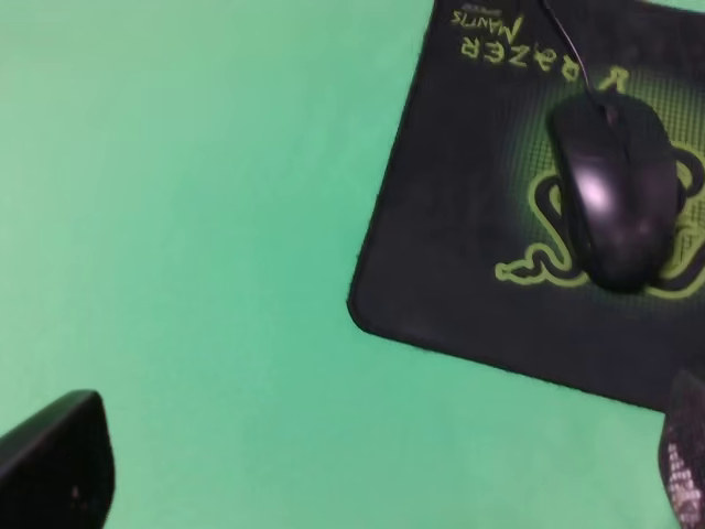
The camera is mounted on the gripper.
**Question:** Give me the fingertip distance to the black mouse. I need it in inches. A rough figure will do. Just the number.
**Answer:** 11

